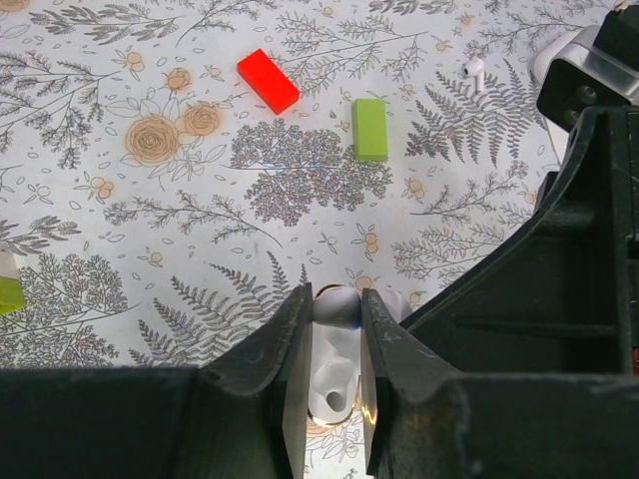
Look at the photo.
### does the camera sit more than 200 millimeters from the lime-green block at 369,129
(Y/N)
Y.

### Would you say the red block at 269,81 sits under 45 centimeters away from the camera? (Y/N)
Y.

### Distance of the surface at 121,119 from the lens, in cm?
34.1 centimeters.

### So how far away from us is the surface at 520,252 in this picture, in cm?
14.4 centimeters.

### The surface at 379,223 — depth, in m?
0.348 meters.

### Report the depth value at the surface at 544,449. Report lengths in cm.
3.0 centimeters.

